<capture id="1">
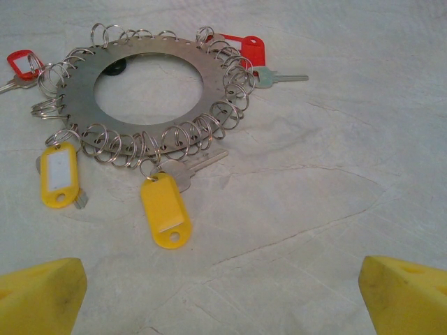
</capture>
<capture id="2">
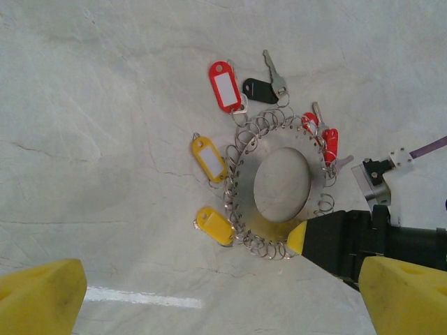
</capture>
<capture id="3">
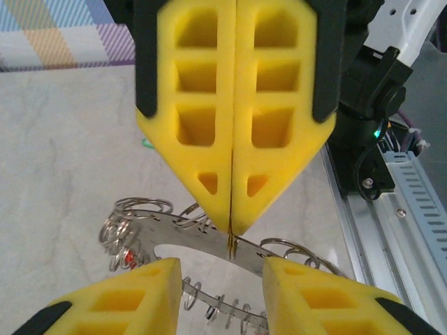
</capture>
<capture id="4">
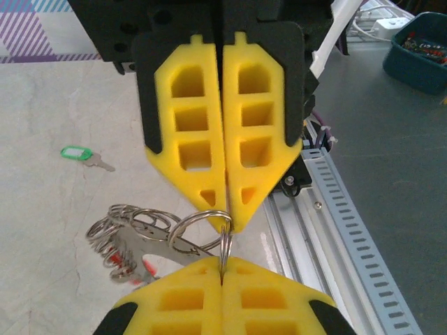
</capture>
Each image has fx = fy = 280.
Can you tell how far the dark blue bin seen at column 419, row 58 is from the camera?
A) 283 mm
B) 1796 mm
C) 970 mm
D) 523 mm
D
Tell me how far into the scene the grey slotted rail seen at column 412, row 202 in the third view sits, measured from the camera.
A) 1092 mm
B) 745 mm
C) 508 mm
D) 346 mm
D
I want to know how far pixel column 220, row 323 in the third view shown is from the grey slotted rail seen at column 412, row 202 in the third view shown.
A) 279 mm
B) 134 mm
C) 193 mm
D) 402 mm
A
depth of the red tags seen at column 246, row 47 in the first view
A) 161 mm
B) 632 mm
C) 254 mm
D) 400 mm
C
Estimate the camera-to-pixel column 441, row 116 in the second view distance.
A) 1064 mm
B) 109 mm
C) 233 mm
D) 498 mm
D
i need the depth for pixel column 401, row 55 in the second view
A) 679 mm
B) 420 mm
B
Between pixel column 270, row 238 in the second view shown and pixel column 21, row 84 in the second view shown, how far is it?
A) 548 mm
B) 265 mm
B
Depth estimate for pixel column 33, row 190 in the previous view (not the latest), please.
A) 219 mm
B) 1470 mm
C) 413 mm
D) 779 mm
C
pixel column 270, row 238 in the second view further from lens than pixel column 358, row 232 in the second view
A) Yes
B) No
A
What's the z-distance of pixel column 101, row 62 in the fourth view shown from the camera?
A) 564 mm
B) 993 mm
A
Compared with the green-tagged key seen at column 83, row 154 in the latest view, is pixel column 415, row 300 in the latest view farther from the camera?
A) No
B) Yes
A
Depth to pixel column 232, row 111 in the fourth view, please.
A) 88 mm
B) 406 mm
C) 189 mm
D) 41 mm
A
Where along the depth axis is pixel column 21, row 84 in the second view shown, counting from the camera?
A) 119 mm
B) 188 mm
B
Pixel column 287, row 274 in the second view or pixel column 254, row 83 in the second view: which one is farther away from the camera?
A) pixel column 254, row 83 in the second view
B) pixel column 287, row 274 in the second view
B
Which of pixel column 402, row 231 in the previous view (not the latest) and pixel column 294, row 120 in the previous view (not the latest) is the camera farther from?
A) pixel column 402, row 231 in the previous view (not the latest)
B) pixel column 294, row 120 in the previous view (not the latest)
A
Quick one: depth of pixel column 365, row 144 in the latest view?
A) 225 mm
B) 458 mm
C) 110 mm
B
